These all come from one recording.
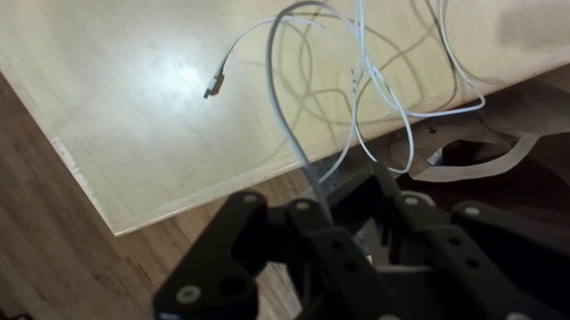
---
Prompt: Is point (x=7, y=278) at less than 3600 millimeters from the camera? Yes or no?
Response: yes

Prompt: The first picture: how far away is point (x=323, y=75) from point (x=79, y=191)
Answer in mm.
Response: 1337 millimeters

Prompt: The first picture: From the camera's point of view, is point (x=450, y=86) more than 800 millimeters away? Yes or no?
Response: no

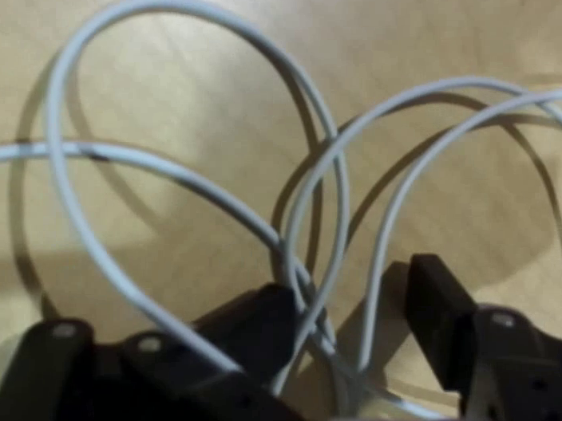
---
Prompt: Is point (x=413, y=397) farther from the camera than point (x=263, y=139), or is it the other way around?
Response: point (x=413, y=397)

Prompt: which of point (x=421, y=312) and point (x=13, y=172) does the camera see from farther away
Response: point (x=421, y=312)

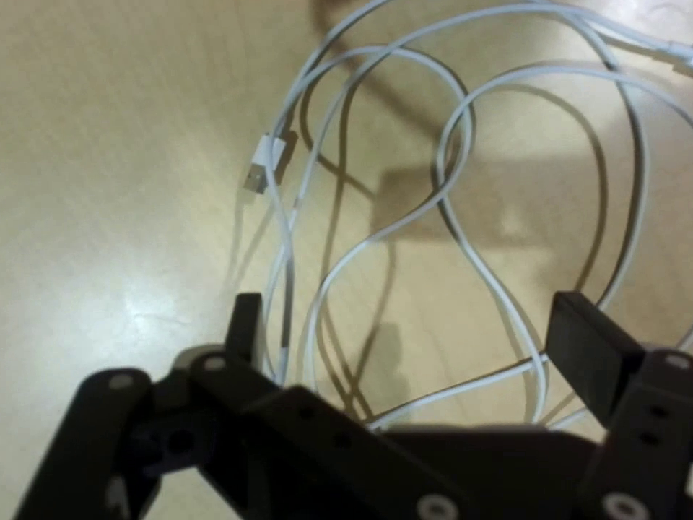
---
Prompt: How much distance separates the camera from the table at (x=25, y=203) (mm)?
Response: 238 millimeters

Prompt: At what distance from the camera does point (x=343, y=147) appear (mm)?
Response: 235 millimeters

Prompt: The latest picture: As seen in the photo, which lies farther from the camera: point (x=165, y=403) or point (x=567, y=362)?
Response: point (x=567, y=362)

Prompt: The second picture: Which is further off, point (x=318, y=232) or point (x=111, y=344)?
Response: point (x=318, y=232)

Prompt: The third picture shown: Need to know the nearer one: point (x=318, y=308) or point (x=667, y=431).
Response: point (x=667, y=431)

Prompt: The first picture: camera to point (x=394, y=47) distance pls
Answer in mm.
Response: 383 millimeters

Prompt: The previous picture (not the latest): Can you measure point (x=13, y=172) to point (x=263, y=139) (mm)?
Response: 61 millimeters

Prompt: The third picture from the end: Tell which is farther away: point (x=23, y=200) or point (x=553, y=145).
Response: point (x=23, y=200)

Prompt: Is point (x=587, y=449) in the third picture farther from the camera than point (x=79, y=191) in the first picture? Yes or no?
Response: no

